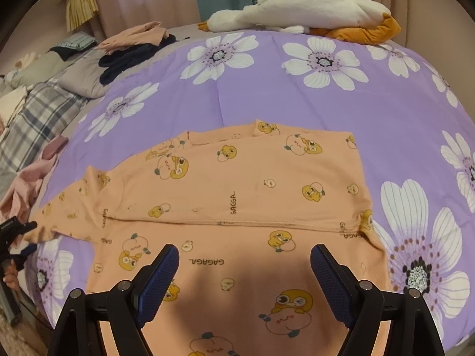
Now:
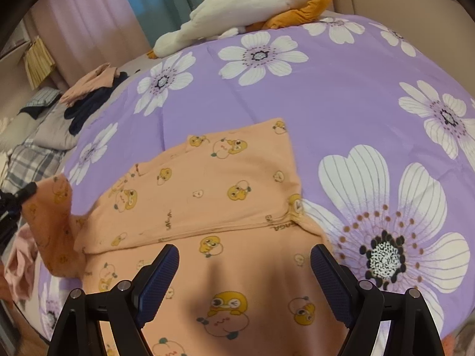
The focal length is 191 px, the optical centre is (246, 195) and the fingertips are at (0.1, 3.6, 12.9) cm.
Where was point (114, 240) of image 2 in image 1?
[151, 209]
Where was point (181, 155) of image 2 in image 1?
[247, 137]
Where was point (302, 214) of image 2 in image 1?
[372, 229]
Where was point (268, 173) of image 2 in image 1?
[342, 183]
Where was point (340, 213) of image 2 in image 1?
[393, 234]
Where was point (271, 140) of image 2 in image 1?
[344, 151]
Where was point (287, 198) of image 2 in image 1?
[361, 212]
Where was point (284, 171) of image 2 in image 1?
[359, 186]
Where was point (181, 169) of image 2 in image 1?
[248, 152]
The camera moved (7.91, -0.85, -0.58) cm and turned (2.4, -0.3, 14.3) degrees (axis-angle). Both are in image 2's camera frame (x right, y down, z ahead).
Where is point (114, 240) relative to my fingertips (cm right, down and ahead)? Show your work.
Same point in image 1: (151, 209)
Lens distortion: too large to triangulate
Depth by eye ≈ 21.4 cm
Right of the camera ≈ -18.4 cm
Down from the camera ≈ 6.2 cm
Offset = (right, down, depth) - fingertips = (-18.4, 6.2, 21.4) - (0.1, 3.6, 12.9) = (-18.5, 2.6, 8.5) cm
Is that point where the fingertips would close? no
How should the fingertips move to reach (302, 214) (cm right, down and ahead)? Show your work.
Same point in image 1: (372, 229)
Lens distortion: too large to triangulate
Depth by eye ≈ 15.8 cm
Right of the camera ≈ 4.8 cm
Down from the camera ≈ 1.7 cm
Offset = (right, down, depth) - fingertips = (4.8, 1.7, 15.8) - (0.1, 3.6, 12.9) = (4.7, -1.9, 2.9) cm
Is that point where the fingertips would close? no
